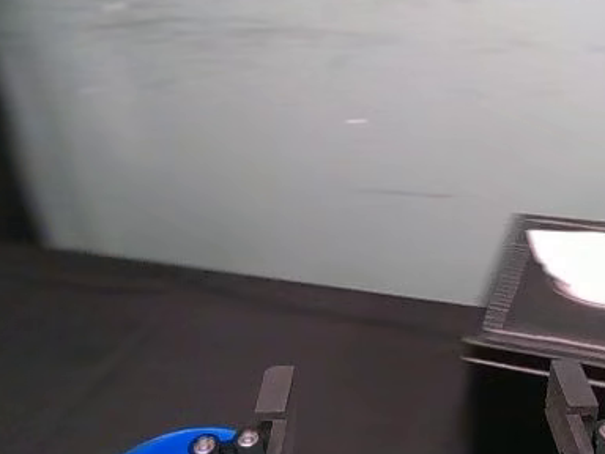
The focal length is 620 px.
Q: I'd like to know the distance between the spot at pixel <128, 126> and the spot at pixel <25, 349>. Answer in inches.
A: 17.9
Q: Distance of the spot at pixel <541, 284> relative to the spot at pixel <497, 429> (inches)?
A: 3.0
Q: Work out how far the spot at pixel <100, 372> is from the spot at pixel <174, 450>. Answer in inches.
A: 8.9
